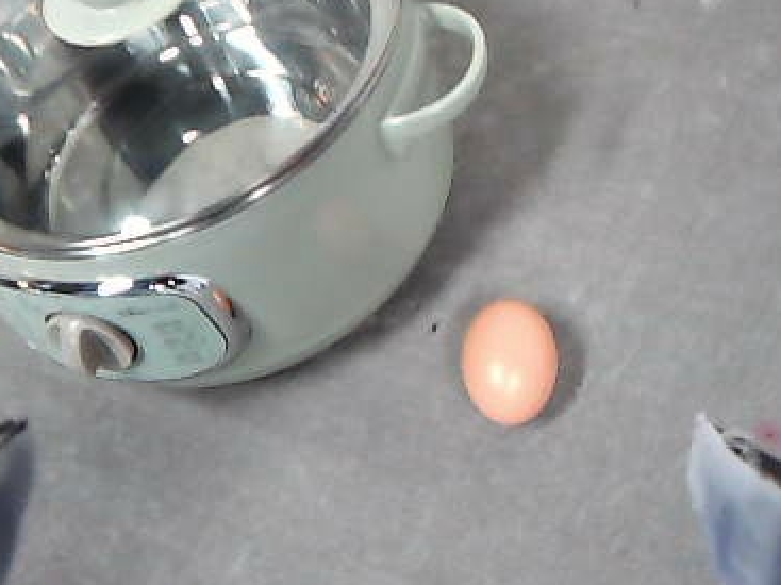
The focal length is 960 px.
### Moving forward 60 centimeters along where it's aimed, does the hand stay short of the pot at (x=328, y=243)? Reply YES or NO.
NO

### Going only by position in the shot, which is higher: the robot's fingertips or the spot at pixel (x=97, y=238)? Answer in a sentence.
The spot at pixel (x=97, y=238) is higher in the shot.

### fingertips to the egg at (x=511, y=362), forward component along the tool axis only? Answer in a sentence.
Depth-wise, along the approach, the egg at (x=511, y=362) lies in front of the fingers by 25.4 centimeters.

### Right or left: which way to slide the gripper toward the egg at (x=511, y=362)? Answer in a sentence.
Relative to the end effector, the egg at (x=511, y=362) falls on the right.

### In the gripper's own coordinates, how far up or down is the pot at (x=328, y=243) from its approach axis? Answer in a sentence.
The up/down offset of the pot at (x=328, y=243) from the tool axis, in the tool frame, is 6.8 centimeters down.

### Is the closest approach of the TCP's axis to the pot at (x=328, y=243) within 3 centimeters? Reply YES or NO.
NO

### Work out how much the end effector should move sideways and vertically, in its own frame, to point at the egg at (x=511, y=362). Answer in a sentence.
To line the gripper up with the egg at (x=511, y=362) in its own frame, it should move 5.5 centimeters right and 11.8 centimeters down.

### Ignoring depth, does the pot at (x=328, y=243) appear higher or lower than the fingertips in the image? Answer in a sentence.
The pot at (x=328, y=243) is higher in the image.

